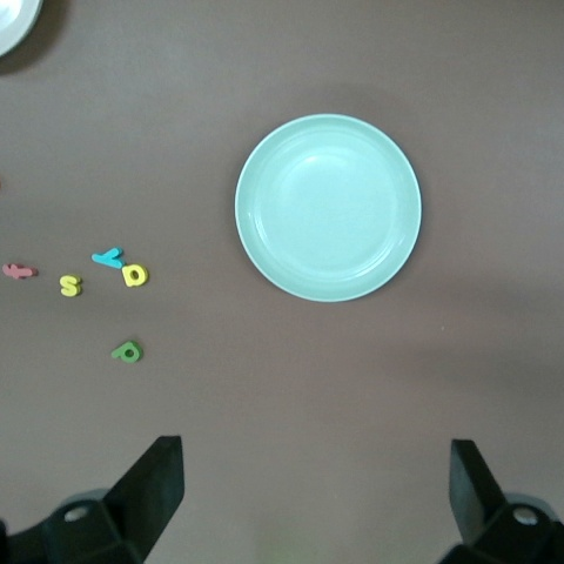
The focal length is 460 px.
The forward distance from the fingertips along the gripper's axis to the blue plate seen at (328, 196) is 14 in.
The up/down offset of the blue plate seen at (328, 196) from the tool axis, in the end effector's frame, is 5 in up.
